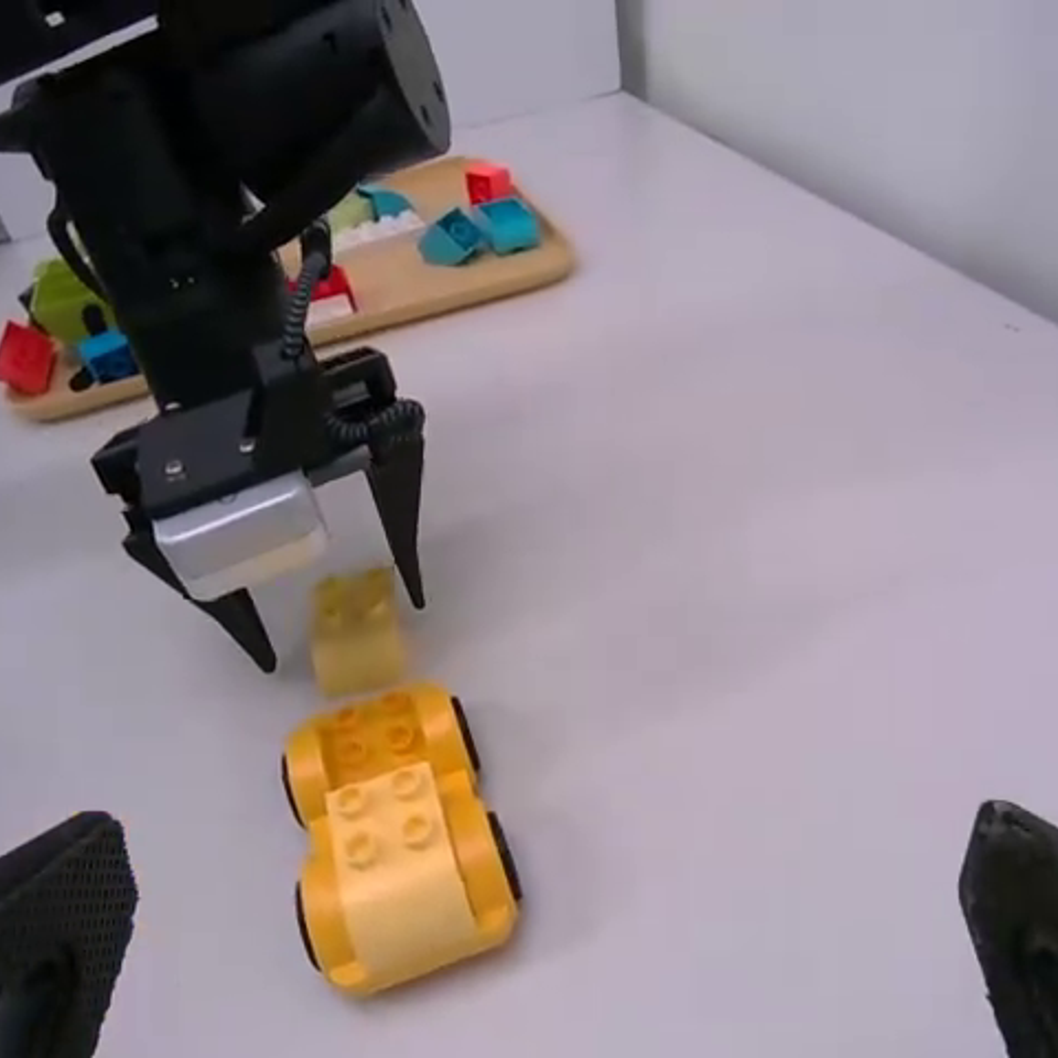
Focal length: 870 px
### After flipping this image so left swaps with right, is the studded yellow brick seen at (x=355, y=638) on the left or right?
right

### Pulled directly away from the camera, would the yellow vehicle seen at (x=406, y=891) lead the way ahead of the studded yellow brick seen at (x=355, y=638)?
no

### If this photo were printed on thin paper and held up to a light, would the block seen at (x=23, y=362) look to the right or left of the studded yellow brick seen at (x=355, y=638) when seen from the front?
left

### If an editor dragged the two together until they overlapped, respecting occlusion by depth, which of the studded yellow brick seen at (x=355, y=638) or the yellow vehicle would stay fully visible?
the yellow vehicle

### If I tell someone standing where the camera is to look left of the yellow vehicle to find the block seen at (x=23, y=362), is that correct advice?
yes

